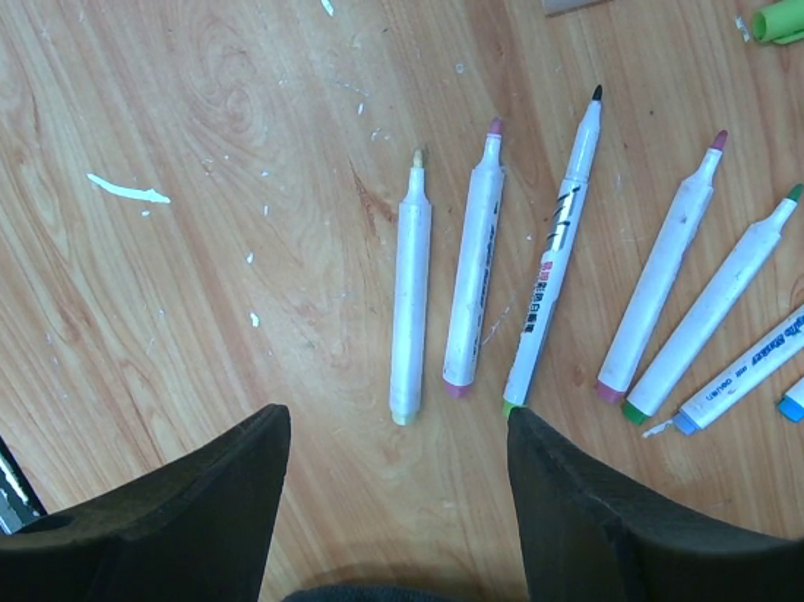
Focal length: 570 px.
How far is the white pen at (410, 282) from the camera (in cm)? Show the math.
Actual size ≈ 11.1 cm
Edge pixels: (404, 424), (417, 150)
Size in pixels = √((417 - 404)² + (424 - 150)²) = 274 px
Distance = focal length · actual size / size in pixels = 570 · 11.1 / 274 = 23.1 cm
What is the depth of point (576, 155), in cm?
21.3
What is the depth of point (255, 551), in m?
0.121
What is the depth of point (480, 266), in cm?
22.3
